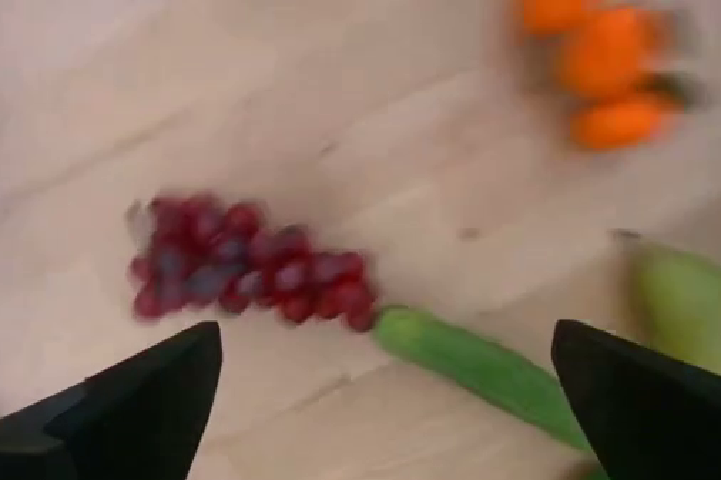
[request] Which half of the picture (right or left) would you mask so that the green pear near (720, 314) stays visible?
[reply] Left.
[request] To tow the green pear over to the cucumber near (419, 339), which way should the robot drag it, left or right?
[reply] Left.
